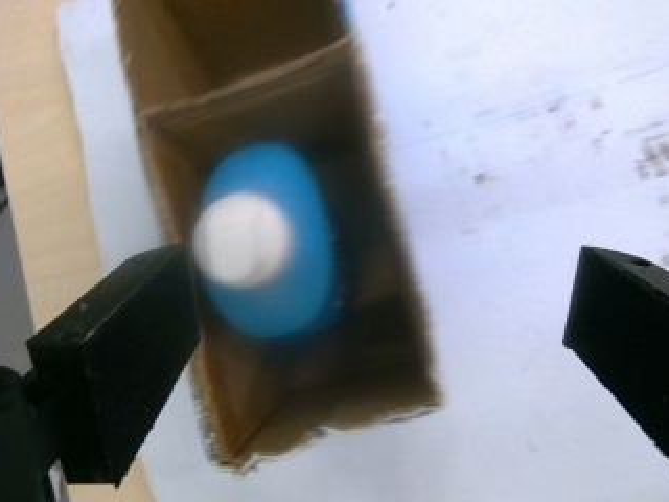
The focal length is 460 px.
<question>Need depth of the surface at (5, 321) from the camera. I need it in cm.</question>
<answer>The surface at (5, 321) lies at roughly 109.4 centimetres from the camera.</answer>
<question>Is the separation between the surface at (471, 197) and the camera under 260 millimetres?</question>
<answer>Nope.</answer>
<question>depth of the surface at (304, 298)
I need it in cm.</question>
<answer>Seen from the camera, the surface at (304, 298) lies at a depth of 17.5 centimetres.</answer>
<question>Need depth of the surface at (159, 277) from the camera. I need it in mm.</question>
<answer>The surface at (159, 277) lies at roughly 86 millimetres from the camera.</answer>
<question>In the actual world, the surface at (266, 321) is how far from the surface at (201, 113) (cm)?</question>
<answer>The straight-line distance between the surface at (266, 321) and the surface at (201, 113) is 9.7 centimetres.</answer>
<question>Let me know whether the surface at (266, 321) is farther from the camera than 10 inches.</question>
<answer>Nope.</answer>
